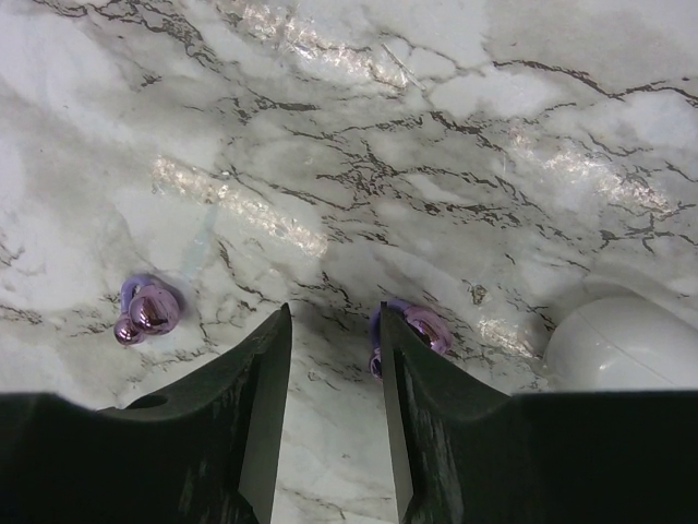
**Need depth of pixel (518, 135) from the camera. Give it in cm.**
12.8

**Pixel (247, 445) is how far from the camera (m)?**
0.088

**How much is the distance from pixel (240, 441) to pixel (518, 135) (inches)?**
4.4

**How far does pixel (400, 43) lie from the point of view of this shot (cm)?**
12.6

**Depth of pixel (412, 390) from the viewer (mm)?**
83

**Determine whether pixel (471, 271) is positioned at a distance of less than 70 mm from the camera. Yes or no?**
no

